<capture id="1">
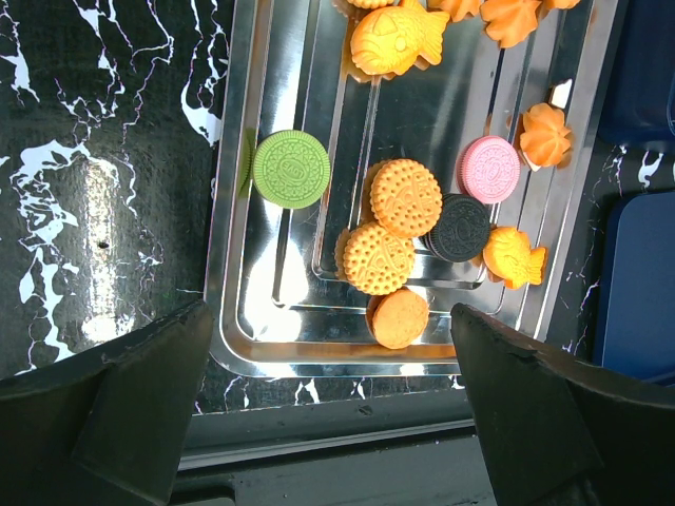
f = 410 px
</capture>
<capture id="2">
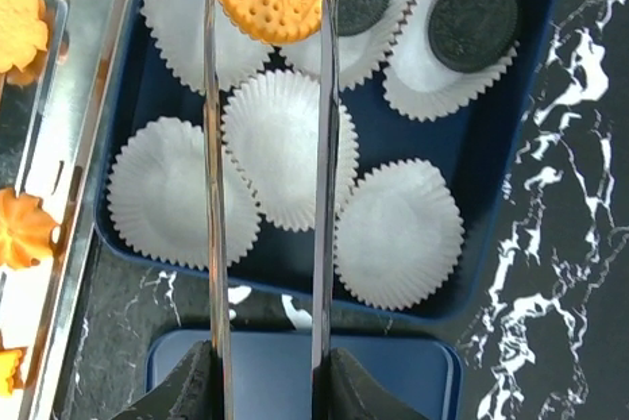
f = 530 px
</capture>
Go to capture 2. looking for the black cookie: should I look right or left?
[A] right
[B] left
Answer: [A]
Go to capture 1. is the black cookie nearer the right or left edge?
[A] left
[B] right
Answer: [B]
